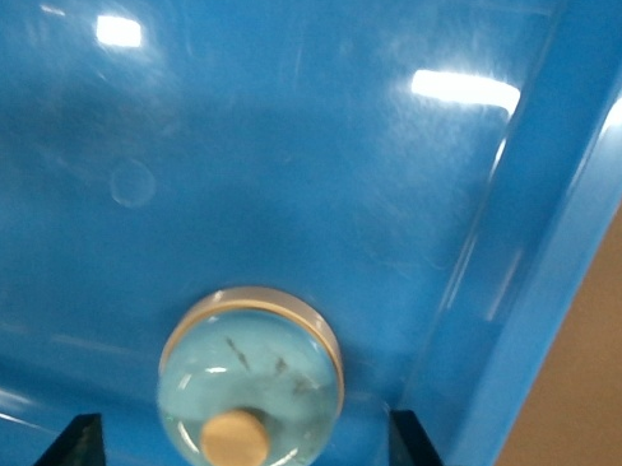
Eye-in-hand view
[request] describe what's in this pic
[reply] A pale teal dome with a tan rim and knob sits in a shiny blue tray, with dark gripper tips at the bottom edge.
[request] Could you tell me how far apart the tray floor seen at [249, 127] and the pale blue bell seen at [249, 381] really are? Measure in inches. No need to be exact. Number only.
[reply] 3
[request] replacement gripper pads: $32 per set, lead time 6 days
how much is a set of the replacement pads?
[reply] $32
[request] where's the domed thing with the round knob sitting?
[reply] in the blue tray
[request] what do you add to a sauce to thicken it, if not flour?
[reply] cornstarch slurry
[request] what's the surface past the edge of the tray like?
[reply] It's a plain brown surface.
